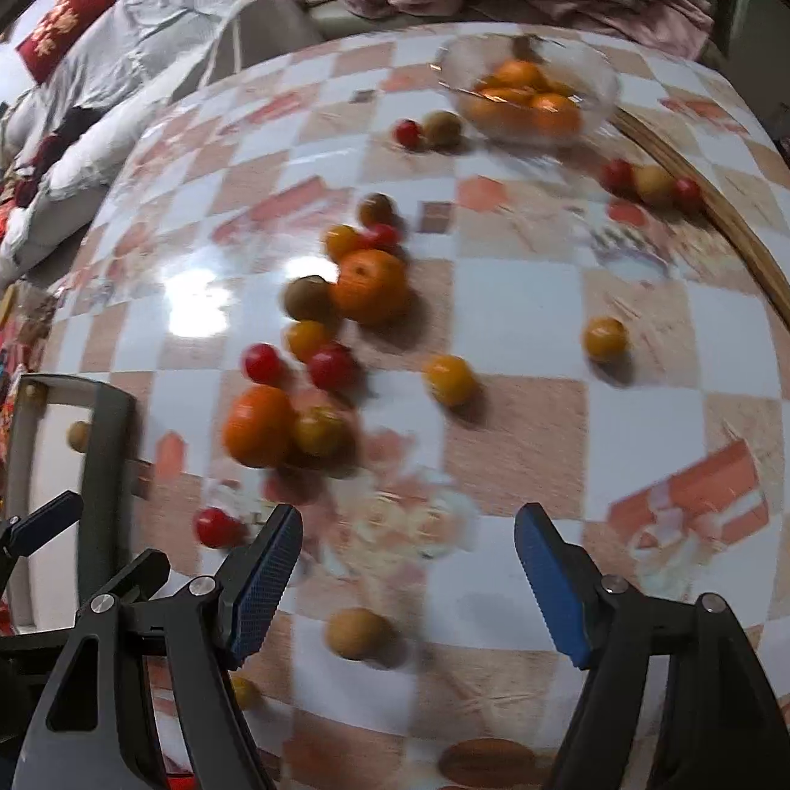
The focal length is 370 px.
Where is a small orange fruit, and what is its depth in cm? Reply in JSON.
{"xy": [448, 377], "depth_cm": 15.3}
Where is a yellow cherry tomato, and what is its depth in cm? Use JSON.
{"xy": [306, 335], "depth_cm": 17.3}
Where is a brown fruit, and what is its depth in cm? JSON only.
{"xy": [357, 634], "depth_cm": 13.6}
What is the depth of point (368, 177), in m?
0.208
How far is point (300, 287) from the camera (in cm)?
17.3
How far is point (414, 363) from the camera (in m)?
0.177
